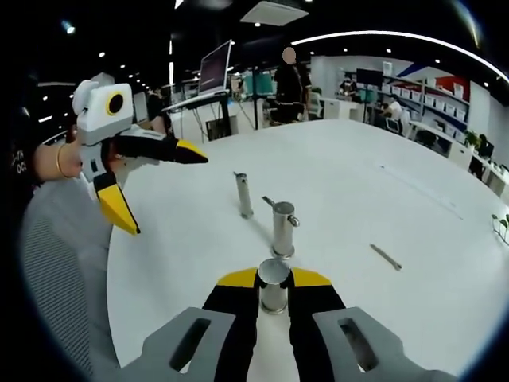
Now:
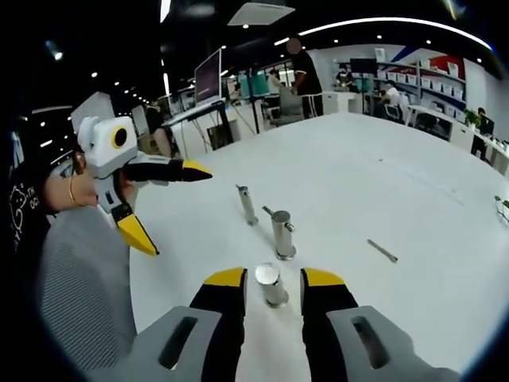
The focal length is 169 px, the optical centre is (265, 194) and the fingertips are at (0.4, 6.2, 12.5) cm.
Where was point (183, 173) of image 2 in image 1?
[177, 153]
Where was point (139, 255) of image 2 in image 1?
[120, 234]
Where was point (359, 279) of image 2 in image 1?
[361, 285]
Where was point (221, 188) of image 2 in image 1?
[216, 176]
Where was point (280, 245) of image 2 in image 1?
[279, 242]
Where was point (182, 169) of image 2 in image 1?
[176, 148]
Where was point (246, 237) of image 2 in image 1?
[240, 230]
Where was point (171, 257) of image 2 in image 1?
[154, 241]
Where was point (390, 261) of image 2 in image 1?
[394, 268]
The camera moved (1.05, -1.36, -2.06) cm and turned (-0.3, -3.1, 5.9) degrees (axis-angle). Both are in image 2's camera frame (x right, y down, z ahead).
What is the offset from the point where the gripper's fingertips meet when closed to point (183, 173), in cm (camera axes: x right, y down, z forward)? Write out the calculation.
Same point in image 1: (177, 153)
Lens distortion: too large to triangulate
Depth by eye ~ 21.9 cm
Right of the camera ~ -11.7 cm
Down from the camera ~ -3.0 cm
Offset = (right, down, depth) - fingertips = (-11.7, -3.0, 21.9) - (0.4, 6.2, 12.5) = (-12.1, -9.2, 9.4) cm
Is that point where the fingertips would close? no
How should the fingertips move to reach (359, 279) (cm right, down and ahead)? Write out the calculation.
Same point in image 1: (361, 285)
Lens distortion: too large to triangulate
Depth by eye ~ 15.0 cm
Right of the camera ~ 10.6 cm
Down from the camera ~ 9.6 cm
Offset = (right, down, depth) - fingertips = (10.6, 9.6, 15.0) - (0.4, 6.2, 12.5) = (10.2, 3.4, 2.5) cm
Is that point where the fingertips would close? no
